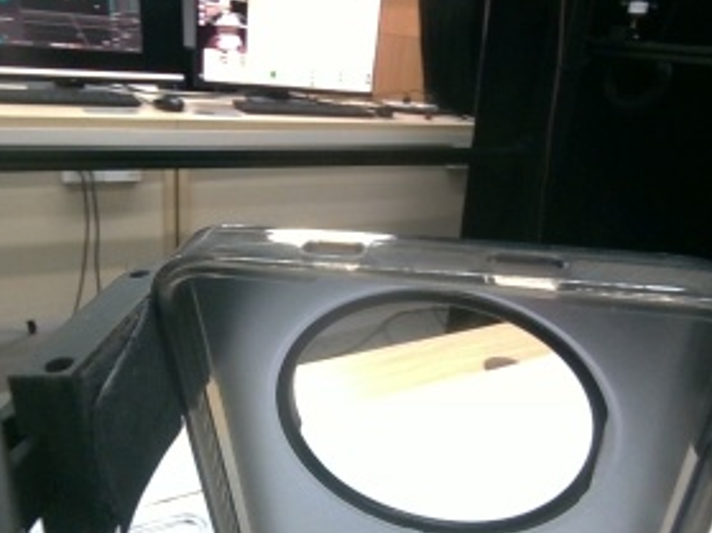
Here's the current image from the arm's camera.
Find the phone case. Give the pixel, then the depth in millimetres. (236,452), 93 millimetres
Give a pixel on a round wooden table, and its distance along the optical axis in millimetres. There isn't a round wooden table in this view.
